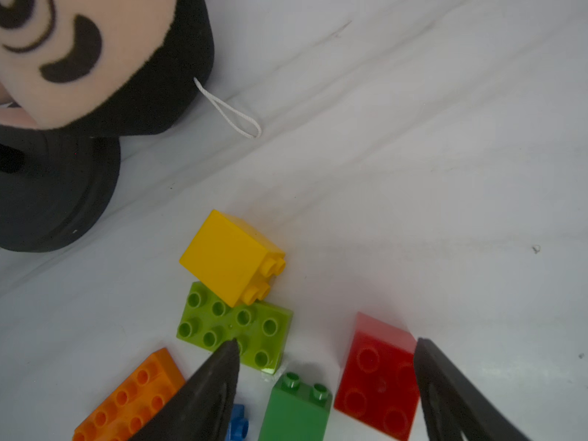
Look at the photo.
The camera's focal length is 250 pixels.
How far past the fingertips, in the pointing direction, is the yellow brick near <230, 256>? Measure in cm. Number only. Answer: 4.1
The light green plate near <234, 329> within 2.9 cm of the fingers' ends? Yes or no? Answer: No.
How far must the end effector move forward until its tips are level with the green brick near <295, 408>? Measure in cm. Number only. Answer: 0.7
on the wrist cam picture how far up or down is the green brick near <295, 408> from where the fingers aim
Measure in cm. Number only. Use signs: + is up. Answer: -4.9
How far does the red brick near <379, 377> lie from the point of view of this shot? Measure in cm. Number only. Answer: 10.0
Is the gripper more to the left than the red brick near <379, 377> is? Yes or no? Answer: Yes.
wrist view, fingers at the red brick near <379, 377>, up or down? Answer: down
